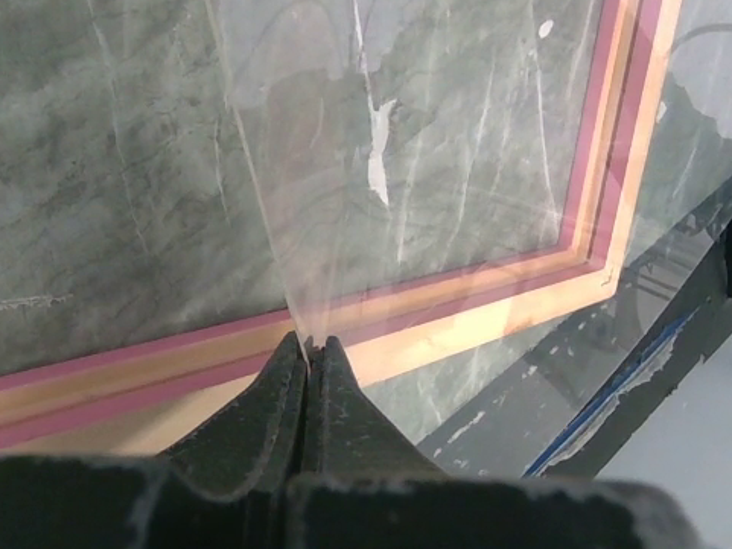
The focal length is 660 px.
Input: In the actual world, the surface at (642, 361) is how far from the surface at (443, 330)? Round it.
Output: 0.19 m
Input: checking depth order, the surface at (419, 41) or the surface at (75, 17) nearer the camera?
Output: The surface at (75, 17)
Input: Tell me the distance from the camera to the surface at (443, 330). Round it.
Output: 0.24 m
